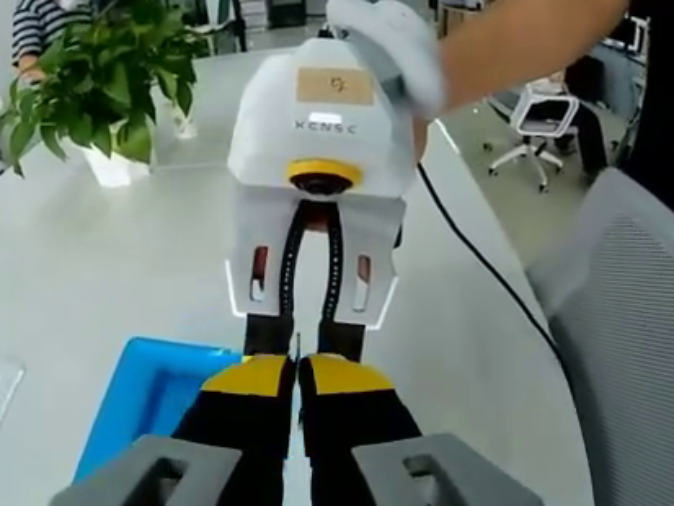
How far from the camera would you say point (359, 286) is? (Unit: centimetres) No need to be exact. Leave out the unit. 17
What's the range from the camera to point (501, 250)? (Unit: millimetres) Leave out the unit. 404
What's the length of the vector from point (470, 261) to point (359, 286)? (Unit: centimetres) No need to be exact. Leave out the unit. 27
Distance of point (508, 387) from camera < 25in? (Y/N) Y
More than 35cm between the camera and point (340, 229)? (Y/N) N
